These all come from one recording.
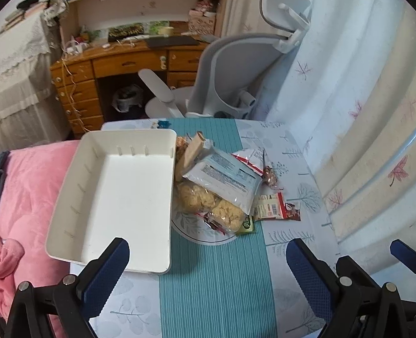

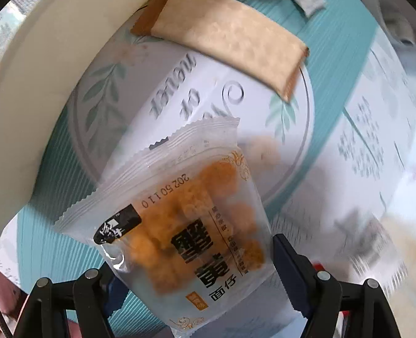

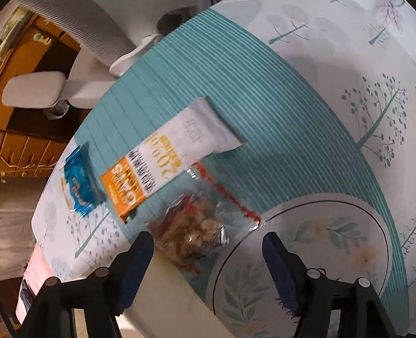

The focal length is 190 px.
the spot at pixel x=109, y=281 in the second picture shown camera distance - 6.4 centimetres
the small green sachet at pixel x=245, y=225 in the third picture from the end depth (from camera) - 38.5 centimetres
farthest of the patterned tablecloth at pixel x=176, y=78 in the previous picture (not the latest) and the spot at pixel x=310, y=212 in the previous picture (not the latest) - the spot at pixel x=310, y=212 in the previous picture (not the latest)
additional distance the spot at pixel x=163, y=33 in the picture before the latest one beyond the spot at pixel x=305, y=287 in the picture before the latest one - 4.4 centimetres
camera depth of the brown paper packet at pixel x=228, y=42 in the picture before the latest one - 11.0 centimetres
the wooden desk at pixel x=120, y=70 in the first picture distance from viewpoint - 100.1 centimetres
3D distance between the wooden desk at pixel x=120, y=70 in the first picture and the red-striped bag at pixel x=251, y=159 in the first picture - 105.5 centimetres
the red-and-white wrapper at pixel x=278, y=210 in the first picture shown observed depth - 41.5 centimetres
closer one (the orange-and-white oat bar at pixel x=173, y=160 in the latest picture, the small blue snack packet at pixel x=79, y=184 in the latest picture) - the orange-and-white oat bar
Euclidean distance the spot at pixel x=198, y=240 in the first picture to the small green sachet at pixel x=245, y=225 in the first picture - 10.3 centimetres
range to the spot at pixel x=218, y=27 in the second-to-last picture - 10.5 centimetres
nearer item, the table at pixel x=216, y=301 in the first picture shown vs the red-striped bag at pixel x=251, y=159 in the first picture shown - the table
